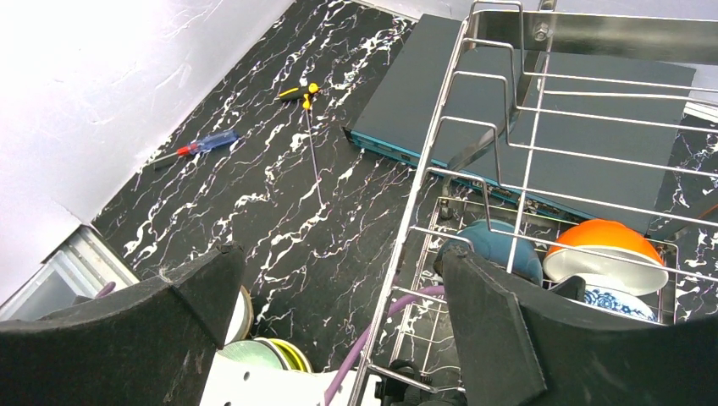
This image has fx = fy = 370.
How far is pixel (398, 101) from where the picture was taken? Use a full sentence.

The z-distance from the camera to pixel (398, 101) is 62.2 centimeters.

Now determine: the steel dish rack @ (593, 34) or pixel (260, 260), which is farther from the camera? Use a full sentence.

When the steel dish rack @ (593, 34) and pixel (260, 260) are compared by camera distance, the farther is pixel (260, 260).

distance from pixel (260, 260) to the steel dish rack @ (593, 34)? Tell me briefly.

Straight-line distance, pixel (260, 260) to the steel dish rack @ (593, 34): 52.5 centimeters.

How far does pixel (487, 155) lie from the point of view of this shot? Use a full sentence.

Seen from the camera, pixel (487, 155) lies at a depth of 55.1 centimeters.

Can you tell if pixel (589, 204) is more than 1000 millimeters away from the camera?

No.

